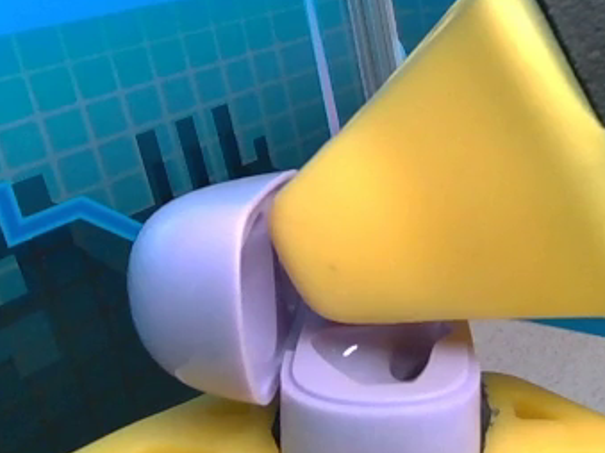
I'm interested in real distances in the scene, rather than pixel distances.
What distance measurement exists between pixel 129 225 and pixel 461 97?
598 mm

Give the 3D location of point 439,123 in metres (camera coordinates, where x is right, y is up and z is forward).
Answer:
(0.013, 0.009, 0.063)

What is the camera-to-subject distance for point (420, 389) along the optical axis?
70 millimetres

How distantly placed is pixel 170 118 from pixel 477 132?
2.011ft

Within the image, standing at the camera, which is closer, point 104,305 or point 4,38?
point 4,38

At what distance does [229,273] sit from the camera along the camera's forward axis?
0.244 ft

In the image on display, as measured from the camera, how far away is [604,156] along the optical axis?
0.057 m

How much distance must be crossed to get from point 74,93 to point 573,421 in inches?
22.44

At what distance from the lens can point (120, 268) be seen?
2.084 feet

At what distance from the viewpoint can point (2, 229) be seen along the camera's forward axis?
1.846ft

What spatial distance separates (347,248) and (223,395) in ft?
0.072

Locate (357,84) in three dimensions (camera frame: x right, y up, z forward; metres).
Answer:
(0.066, 0.169, 0.816)

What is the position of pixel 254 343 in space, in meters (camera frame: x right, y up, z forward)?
(-0.005, -0.012, 0.077)

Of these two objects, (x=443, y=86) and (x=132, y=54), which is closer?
(x=443, y=86)

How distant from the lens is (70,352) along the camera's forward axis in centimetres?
61.1

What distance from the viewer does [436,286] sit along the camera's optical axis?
0.231ft

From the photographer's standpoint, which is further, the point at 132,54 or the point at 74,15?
the point at 132,54

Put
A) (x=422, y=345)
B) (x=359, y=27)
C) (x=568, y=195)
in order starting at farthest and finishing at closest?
(x=359, y=27)
(x=422, y=345)
(x=568, y=195)

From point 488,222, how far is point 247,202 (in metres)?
0.028

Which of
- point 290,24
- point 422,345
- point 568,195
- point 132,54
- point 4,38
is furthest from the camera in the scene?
point 290,24

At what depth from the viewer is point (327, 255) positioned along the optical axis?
0.245 ft

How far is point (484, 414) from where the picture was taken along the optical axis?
8.1 centimetres

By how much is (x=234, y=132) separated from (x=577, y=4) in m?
0.660
